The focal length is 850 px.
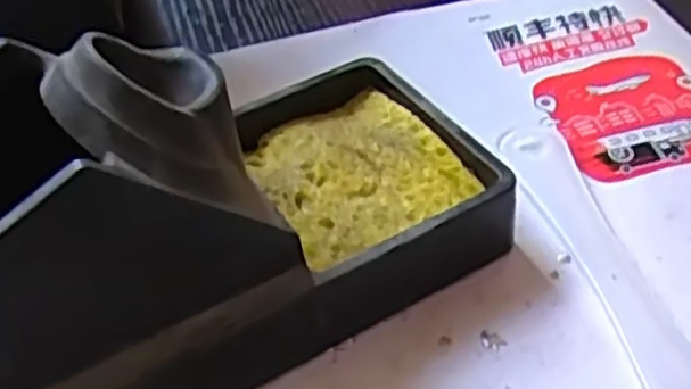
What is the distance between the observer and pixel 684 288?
219 mm

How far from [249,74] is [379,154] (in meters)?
0.081

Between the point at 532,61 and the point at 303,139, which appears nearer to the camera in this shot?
the point at 303,139

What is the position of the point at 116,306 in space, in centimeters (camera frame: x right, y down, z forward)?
(-4.7, 2.3, 17.4)

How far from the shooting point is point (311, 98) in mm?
253

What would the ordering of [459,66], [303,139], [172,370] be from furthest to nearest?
[459,66]
[303,139]
[172,370]

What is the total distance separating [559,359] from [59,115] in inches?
5.03

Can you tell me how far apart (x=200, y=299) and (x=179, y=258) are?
0.048 ft

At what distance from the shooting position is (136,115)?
0.163 m

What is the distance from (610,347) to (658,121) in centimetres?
9.0

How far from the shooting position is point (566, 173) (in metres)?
0.251

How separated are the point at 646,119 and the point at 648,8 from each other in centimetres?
6.2

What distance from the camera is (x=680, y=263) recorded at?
22.5 cm

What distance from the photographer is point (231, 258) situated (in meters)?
0.185

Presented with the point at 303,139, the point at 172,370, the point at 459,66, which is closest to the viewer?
the point at 172,370

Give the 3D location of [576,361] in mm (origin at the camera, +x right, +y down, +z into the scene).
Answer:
(55, 40, 205)

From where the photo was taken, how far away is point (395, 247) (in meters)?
0.203

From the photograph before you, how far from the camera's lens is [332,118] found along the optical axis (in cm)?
25.2

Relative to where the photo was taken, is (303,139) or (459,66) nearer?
(303,139)

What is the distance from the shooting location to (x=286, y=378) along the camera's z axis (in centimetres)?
20.5

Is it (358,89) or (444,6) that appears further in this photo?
(444,6)

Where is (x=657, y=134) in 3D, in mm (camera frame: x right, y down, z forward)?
(95, -18, 261)

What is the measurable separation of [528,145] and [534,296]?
0.057 m
